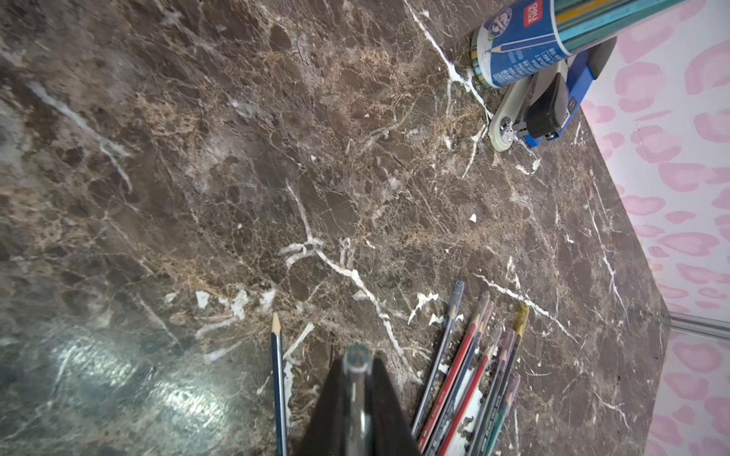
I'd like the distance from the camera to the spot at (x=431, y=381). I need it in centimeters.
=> roughly 24.5 cm
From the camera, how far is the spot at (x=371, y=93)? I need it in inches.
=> roughly 8.6 in
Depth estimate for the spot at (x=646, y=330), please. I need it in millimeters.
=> roughly 554 mm
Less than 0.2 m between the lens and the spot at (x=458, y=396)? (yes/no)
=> no
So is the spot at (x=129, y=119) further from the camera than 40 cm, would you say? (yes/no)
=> no
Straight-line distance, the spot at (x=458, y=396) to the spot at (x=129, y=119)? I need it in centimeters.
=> roughly 35.5 cm
